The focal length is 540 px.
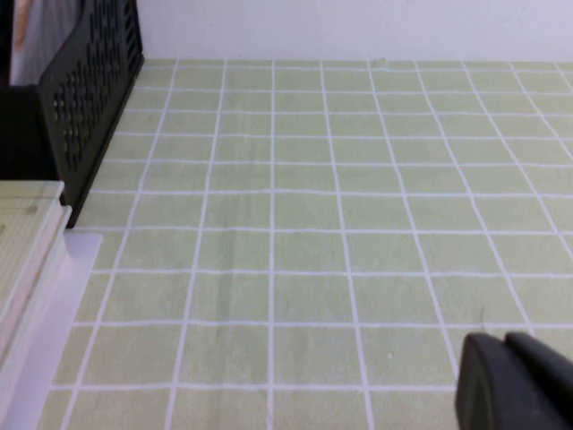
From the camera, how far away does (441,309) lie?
1.065ft

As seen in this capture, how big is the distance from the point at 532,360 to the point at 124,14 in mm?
474

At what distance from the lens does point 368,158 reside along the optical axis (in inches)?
17.25

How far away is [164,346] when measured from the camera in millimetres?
295

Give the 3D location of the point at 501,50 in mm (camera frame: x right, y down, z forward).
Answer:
(230, -177, 565)

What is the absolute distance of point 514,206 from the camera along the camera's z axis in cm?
40.0

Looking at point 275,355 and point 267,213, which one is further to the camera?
point 267,213

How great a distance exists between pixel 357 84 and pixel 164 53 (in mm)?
201

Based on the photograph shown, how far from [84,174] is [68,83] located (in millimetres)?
67

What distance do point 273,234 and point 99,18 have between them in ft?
0.695

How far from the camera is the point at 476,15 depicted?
54.0cm

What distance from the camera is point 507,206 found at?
1.312 feet

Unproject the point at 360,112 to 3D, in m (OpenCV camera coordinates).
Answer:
(0.073, -0.099, 0.491)

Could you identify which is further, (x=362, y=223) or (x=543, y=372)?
(x=362, y=223)

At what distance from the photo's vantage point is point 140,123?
468 mm

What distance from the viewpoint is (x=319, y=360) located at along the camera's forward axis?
293 millimetres

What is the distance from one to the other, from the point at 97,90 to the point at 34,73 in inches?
2.06

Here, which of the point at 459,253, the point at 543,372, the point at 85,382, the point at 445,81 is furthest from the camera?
the point at 445,81

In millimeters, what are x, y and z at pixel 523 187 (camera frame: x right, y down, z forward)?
(187, -26, 418)

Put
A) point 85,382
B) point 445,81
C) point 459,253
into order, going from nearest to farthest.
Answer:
point 85,382 → point 459,253 → point 445,81

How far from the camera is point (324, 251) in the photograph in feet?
1.170

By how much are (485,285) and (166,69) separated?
371 millimetres

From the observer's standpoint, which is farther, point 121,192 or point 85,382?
point 121,192
